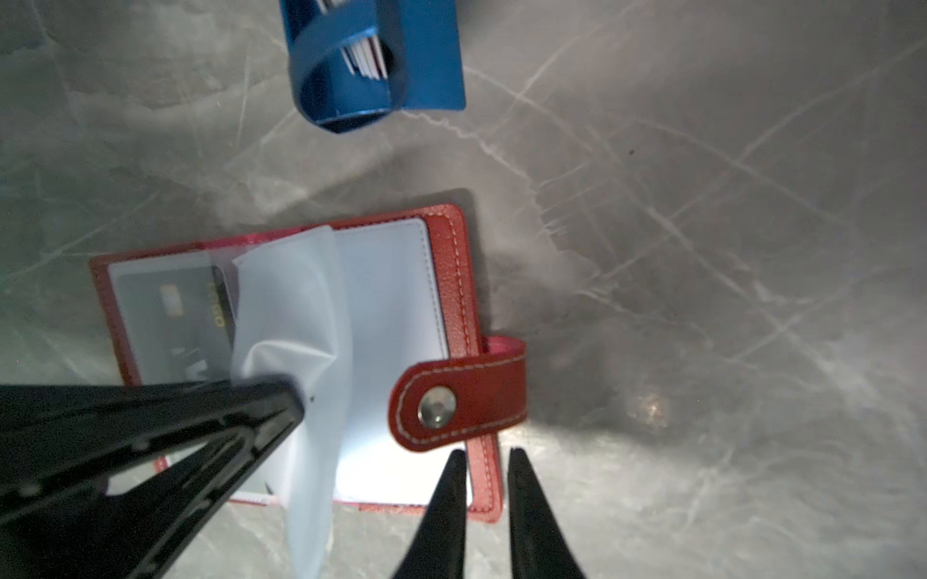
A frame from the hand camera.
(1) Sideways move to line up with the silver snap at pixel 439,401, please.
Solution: The left-right offset of the silver snap at pixel 439,401 with respect to the end effector is 0.9 centimeters left.
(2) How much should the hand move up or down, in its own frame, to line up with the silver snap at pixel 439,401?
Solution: Measured in the wrist cam image, the silver snap at pixel 439,401's vertical distance from the end effector's aim line is 2.6 centimeters up.
